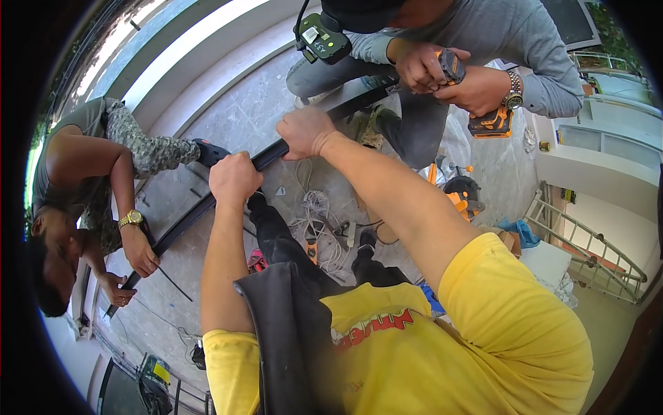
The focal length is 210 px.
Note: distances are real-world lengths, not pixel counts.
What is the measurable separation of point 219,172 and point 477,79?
480mm

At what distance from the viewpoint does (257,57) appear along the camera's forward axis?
72.4cm

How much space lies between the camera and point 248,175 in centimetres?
35.1

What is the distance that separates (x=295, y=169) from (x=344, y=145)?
2.343ft

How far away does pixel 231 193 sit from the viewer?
0.326m

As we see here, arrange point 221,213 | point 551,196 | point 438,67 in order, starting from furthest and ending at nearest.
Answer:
point 551,196 > point 221,213 > point 438,67

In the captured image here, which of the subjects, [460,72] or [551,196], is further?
[551,196]

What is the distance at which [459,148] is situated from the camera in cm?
125.2

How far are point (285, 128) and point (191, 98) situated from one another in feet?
2.611

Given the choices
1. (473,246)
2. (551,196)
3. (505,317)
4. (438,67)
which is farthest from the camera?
(551,196)

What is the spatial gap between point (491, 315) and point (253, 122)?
1077mm

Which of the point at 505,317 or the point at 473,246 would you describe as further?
the point at 473,246

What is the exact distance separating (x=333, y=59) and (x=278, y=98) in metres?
0.807

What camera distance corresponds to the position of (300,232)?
3.547 ft

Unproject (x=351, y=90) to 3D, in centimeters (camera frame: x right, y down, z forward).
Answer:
(0.8, -61.8, 96.4)

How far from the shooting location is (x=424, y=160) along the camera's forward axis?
0.679 meters

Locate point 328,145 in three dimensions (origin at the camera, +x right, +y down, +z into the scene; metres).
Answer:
(-0.039, -0.118, 0.369)

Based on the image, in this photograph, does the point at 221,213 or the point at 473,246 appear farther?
the point at 221,213

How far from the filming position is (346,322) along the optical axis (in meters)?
0.362

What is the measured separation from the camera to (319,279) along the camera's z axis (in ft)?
1.855

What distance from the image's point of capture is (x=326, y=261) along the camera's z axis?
3.826 feet

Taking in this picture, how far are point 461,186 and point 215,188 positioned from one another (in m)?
0.981

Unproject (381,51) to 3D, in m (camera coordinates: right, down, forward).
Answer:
(0.067, -0.345, 0.359)
